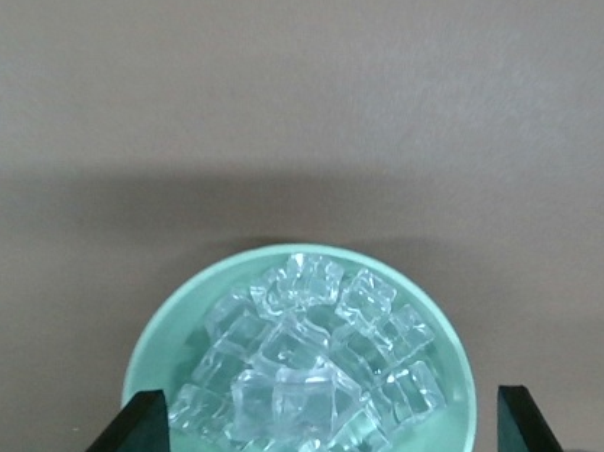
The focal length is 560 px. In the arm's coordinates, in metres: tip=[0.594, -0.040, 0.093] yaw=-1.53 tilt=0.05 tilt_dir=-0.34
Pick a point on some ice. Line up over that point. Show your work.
Ice: pixel (364, 304)
Spot straight below the gripper: (338, 329)
Offset right in the picture ≈ 0.010 m
Offset up in the picture ≈ 0.012 m
Picture right, in the arm's axes = (cos(yaw), sin(yaw)) = (cos(-1.53), sin(-1.53)) = (0.041, -0.999)
Picture up, in the arm's axes = (-sin(yaw), cos(yaw)) = (0.999, 0.041)
Move = offset right · picture right + offset up · picture up = 0.010 · (0.041, -0.999) + 0.012 · (0.999, 0.041) = (0.012, -0.009) m
New position = tip + move = (0.594, -0.040) + (0.012, -0.009) = (0.606, -0.049) m
Length of the move = √(0.012² + (-0.009)²) = 0.015 m
Lined up to begin with (within 0.02 m)? 0.015 < 0.02, so yes
